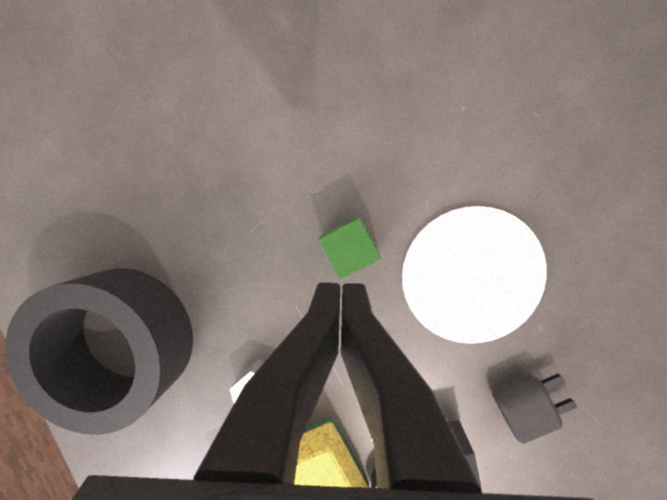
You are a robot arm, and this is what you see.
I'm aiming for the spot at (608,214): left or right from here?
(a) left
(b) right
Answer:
(b)
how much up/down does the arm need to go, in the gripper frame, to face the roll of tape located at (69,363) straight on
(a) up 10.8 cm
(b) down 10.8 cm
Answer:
(b)
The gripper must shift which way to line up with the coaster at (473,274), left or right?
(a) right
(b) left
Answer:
(a)
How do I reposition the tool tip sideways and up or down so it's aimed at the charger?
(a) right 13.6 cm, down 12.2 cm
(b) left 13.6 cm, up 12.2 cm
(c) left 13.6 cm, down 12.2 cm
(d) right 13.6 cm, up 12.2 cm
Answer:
(a)
